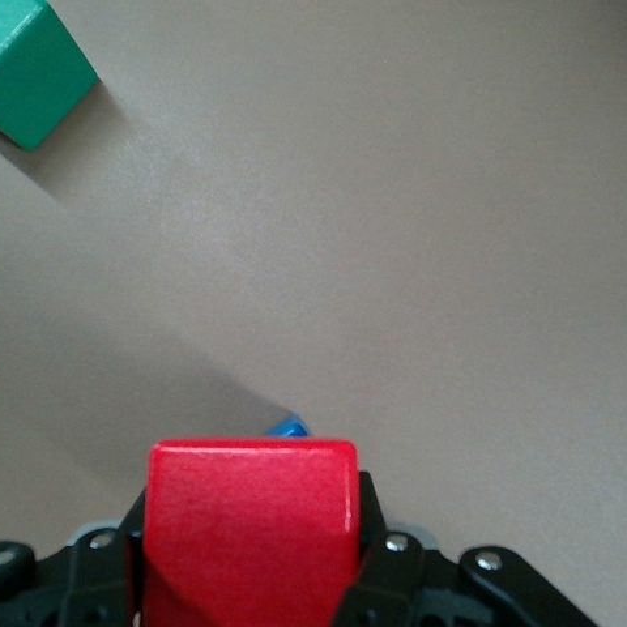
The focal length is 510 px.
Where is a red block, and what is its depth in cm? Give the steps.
Pixel: (251, 530)
Edges: (143, 532), (358, 532)
Span in pixels = 358 - 143 = 215 px
Actual span ≈ 5.1 cm
Depth = focal length * actual span / span in pixels = 510 * 5.1 / 215 = 12.1 cm
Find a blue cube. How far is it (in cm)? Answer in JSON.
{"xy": [289, 427], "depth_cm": 21.1}
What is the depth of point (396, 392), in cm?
22.2
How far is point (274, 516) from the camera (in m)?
0.122
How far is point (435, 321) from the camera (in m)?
0.226
